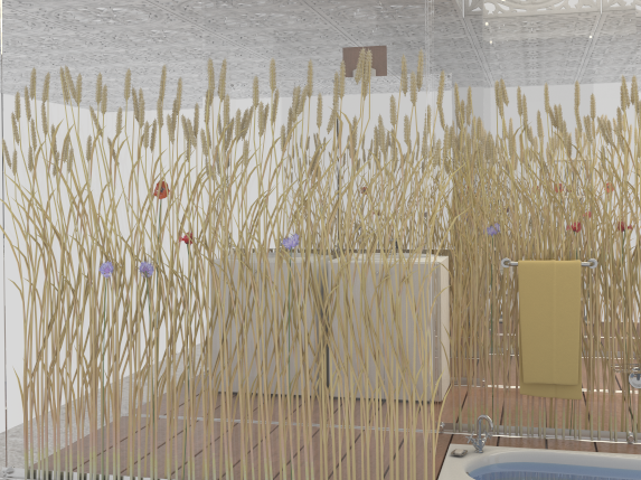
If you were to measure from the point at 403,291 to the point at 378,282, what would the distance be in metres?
0.10

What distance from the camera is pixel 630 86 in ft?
15.5

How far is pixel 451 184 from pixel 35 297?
2080 millimetres

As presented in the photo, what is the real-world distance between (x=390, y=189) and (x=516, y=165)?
133 centimetres

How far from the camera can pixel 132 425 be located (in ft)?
13.1

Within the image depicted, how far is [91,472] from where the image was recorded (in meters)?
4.03

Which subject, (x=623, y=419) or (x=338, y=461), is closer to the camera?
(x=338, y=461)

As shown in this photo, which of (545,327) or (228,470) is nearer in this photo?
(228,470)

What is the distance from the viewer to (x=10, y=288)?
4072 mm

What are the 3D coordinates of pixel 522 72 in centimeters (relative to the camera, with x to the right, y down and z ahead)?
(97, -81, 482)

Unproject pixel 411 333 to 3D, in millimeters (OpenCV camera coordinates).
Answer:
(333, 347, 3731)

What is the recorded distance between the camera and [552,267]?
475 cm

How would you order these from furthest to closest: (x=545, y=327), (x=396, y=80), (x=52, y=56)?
1. (x=545, y=327)
2. (x=52, y=56)
3. (x=396, y=80)

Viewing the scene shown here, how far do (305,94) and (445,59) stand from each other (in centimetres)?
135

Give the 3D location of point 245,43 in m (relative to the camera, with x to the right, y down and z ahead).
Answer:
(-0.29, -0.76, 3.81)

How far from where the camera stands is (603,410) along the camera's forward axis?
482 cm

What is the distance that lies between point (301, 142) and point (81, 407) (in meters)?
1.41

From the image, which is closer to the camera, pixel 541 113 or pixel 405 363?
pixel 405 363

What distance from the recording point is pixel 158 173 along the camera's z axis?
12.8 ft

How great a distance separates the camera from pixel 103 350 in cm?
400

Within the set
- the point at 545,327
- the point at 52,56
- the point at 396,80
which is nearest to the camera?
the point at 396,80

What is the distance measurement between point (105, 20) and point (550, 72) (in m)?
2.15

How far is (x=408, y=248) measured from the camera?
146 inches
